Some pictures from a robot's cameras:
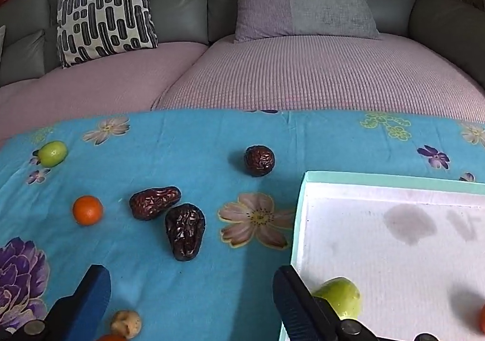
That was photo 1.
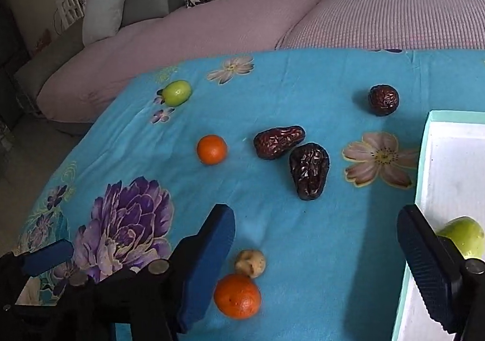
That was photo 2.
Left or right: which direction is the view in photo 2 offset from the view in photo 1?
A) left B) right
A) left
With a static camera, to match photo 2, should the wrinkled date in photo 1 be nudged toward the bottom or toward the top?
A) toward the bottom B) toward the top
B) toward the top
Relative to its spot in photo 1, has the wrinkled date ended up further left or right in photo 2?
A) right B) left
A) right
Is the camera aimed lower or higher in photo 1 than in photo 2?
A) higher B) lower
A) higher
